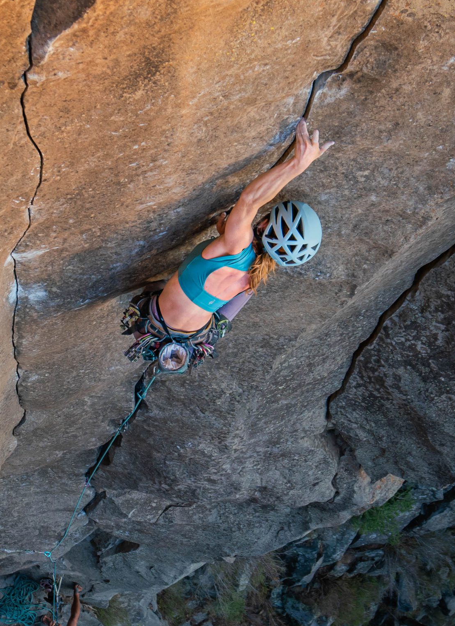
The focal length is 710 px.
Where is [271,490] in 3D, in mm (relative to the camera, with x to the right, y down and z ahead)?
(339, 1389, 5611)

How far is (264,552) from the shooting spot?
655cm

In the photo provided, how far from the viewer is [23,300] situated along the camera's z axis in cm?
328

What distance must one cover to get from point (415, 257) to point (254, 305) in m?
0.97

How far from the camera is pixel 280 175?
8.95 ft

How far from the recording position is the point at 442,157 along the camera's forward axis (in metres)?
3.25

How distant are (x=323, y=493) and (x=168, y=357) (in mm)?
2851

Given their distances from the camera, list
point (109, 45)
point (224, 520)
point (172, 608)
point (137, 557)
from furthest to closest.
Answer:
1. point (172, 608)
2. point (137, 557)
3. point (224, 520)
4. point (109, 45)

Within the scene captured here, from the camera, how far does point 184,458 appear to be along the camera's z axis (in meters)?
4.97

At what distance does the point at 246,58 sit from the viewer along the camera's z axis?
254 centimetres

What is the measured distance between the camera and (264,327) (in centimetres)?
405

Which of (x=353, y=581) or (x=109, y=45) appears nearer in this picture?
(x=109, y=45)

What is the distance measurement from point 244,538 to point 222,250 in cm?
382

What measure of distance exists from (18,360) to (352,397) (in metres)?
2.49

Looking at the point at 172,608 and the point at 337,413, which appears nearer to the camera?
the point at 337,413

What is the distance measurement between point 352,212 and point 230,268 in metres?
0.71

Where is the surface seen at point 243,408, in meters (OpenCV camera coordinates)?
(0.10, 0.60, 4.53)

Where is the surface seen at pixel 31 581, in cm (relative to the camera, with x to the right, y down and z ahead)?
(-206, 282, 734)

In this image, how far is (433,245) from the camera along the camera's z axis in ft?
13.4

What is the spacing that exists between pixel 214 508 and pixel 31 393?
7.55ft

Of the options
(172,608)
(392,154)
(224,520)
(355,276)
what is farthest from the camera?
(172,608)

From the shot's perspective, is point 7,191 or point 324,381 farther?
point 324,381

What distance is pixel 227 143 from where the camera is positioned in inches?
114
